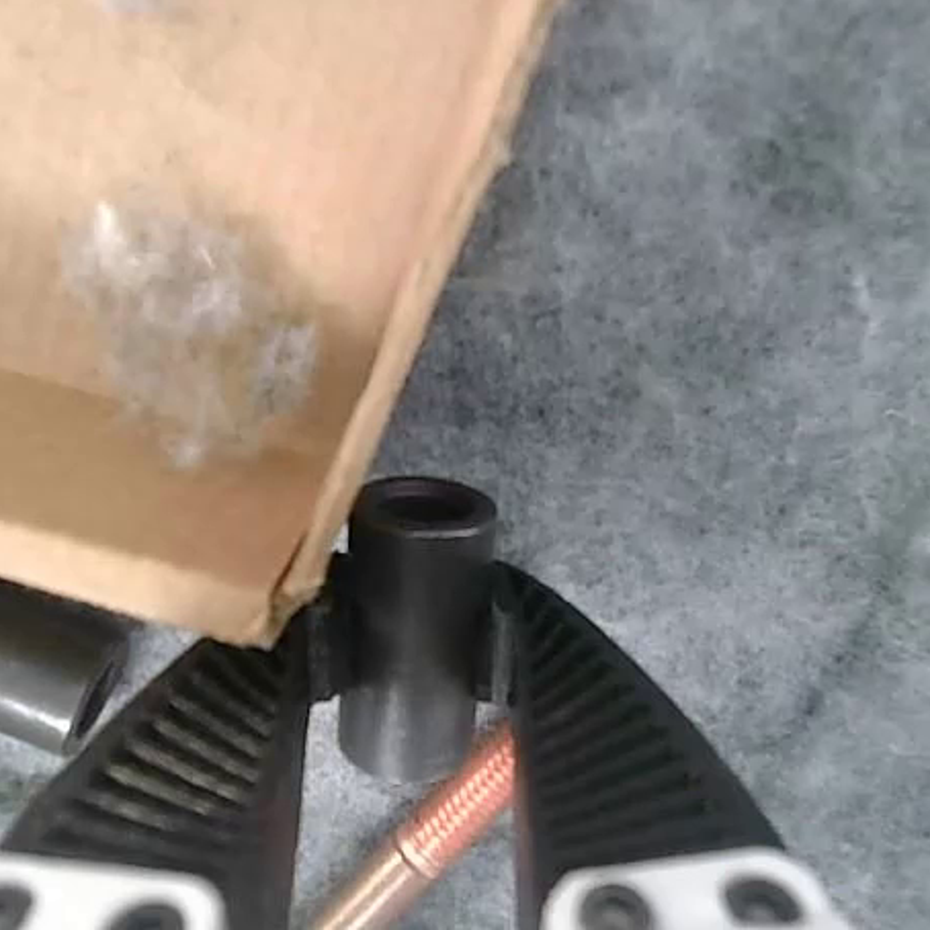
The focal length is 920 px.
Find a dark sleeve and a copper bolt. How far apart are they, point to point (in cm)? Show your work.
Dark sleeve: pixel (410, 654), depth ≈ 11.2 cm
Copper bolt: pixel (439, 826), depth ≈ 13.4 cm
Difference across the image ≈ 3.0 cm
Depth difference = 13.4 - 11.2 = 2.2 cm
Straight-line distance = sqrt(difference across the image^2 + depth difference^2) = sqrt(3.0^2 + 2.2^2) = 3.7 cm
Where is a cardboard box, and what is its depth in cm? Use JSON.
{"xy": [109, 461], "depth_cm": 10.4}
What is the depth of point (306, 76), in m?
0.12
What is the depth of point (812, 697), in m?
0.14
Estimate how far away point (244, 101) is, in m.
0.12
